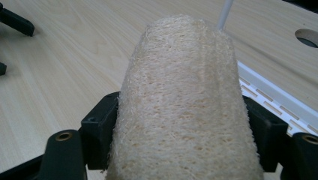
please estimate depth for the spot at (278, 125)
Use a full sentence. Measured from the camera, the spot at (278, 125) is 6.6 cm away.
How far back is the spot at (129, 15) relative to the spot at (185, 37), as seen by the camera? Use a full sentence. The difference in camera distance, the spot at (129, 15) minus the spot at (185, 37), is 21.9 cm.
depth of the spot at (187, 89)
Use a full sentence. From where the picture was taken, the spot at (187, 89) is about 6.4 cm away.
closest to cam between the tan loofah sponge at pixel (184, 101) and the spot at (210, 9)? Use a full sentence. Of the two, the tan loofah sponge at pixel (184, 101) and the spot at (210, 9), the one nearest the camera is the tan loofah sponge at pixel (184, 101).
